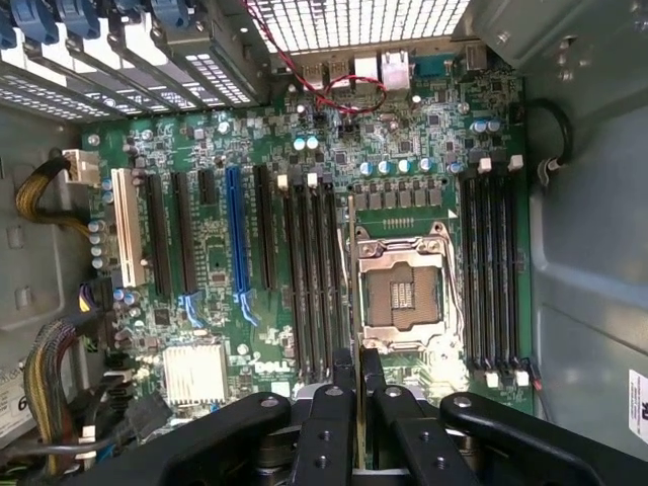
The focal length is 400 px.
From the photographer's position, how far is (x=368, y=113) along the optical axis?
0.280 meters

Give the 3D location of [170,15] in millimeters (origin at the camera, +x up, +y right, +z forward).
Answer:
(98, -64, 166)

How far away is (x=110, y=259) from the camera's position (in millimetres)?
302

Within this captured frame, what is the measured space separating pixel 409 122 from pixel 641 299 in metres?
0.172

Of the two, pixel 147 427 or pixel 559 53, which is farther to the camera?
pixel 147 427

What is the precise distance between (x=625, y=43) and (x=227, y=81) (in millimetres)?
194

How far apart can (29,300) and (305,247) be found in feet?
0.588

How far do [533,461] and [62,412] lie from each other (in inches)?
10.08

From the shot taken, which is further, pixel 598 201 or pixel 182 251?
pixel 182 251

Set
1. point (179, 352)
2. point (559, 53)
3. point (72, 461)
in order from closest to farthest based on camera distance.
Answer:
point (559, 53)
point (72, 461)
point (179, 352)

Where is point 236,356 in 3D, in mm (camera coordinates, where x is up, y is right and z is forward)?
(-83, -66, 302)

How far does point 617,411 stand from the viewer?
195 mm

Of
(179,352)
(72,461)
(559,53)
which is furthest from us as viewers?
(179,352)

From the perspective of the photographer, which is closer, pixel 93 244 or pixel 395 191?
pixel 395 191

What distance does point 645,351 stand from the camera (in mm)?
174

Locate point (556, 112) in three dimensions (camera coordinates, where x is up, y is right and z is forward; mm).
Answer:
(77, 133, 226)

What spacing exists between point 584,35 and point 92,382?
1.245 feet

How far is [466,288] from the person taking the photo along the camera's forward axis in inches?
11.05

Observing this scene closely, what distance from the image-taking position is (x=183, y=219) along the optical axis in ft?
0.947

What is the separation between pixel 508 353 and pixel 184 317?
239 mm

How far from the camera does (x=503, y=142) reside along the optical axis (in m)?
0.275

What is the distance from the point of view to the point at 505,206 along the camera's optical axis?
0.275 m

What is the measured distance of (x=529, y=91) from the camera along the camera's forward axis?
26.4 cm
